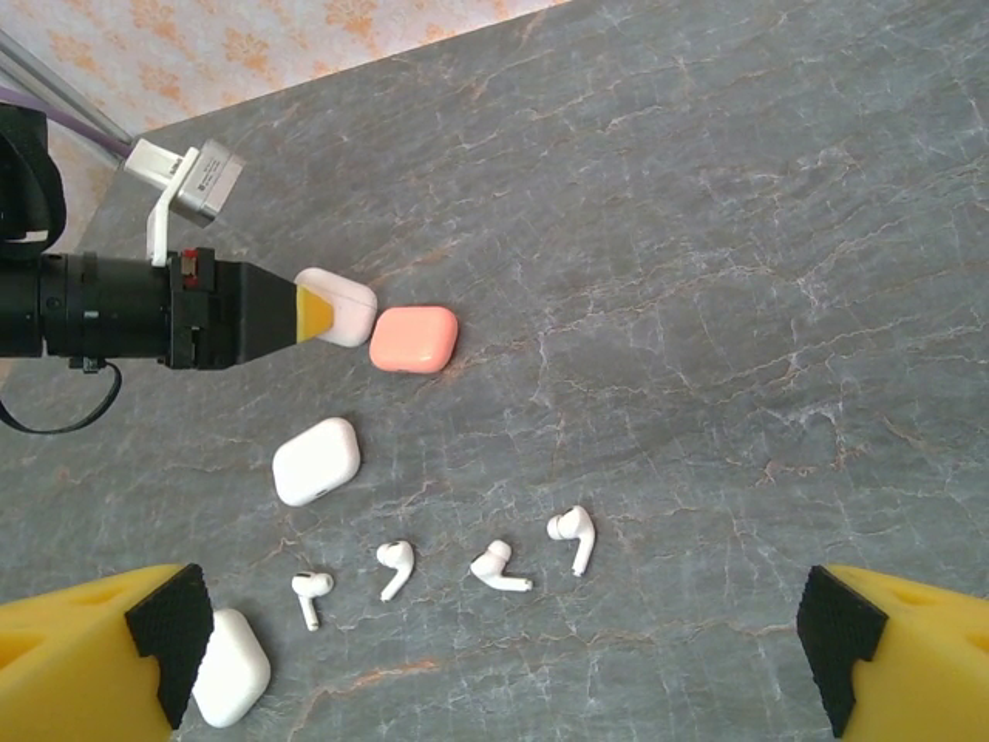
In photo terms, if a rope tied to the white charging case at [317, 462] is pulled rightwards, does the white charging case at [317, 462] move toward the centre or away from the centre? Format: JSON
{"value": "toward the centre"}
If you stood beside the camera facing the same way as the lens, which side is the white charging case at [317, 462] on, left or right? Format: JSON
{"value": "left"}
